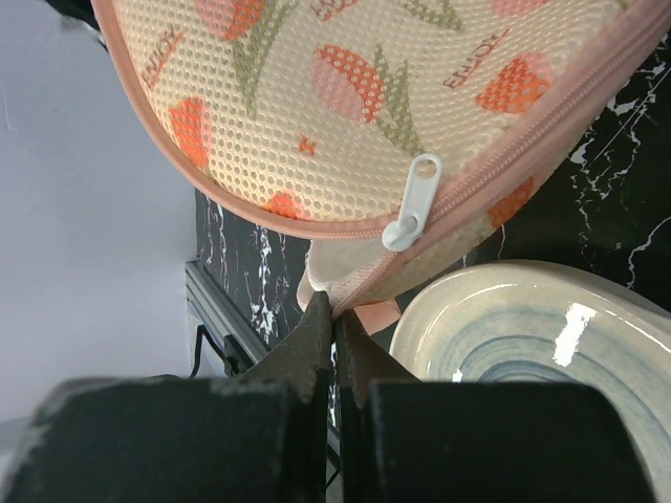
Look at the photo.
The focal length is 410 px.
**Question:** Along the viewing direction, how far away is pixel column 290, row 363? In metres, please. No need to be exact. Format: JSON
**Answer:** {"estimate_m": 0.08}

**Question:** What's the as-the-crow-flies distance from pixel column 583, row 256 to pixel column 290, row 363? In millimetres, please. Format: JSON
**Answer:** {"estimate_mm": 151}

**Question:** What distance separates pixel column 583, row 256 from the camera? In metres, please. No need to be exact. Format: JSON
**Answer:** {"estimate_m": 0.18}

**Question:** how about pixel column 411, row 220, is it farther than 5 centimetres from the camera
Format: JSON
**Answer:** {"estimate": true}

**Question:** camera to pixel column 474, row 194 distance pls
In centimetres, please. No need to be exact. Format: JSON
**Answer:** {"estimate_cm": 10}

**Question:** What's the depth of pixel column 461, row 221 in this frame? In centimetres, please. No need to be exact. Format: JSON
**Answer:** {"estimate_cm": 10}

